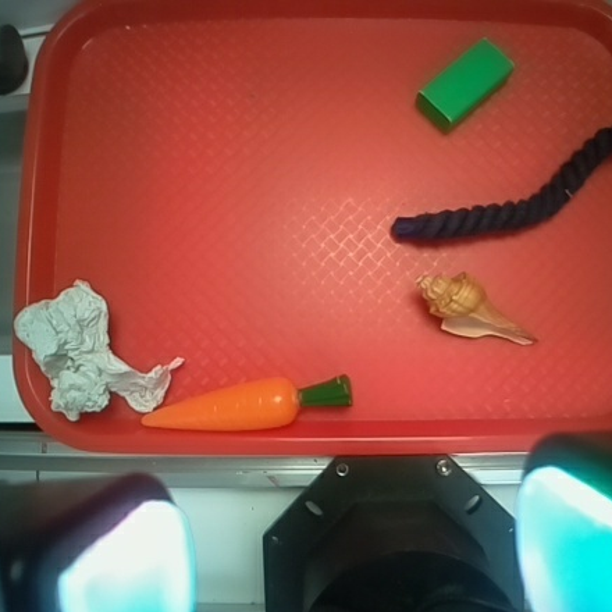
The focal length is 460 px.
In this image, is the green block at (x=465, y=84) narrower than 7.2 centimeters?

Yes

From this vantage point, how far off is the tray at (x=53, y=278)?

Looks like 28.0 centimeters.

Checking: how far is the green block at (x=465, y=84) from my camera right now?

Roughly 28.2 centimeters.

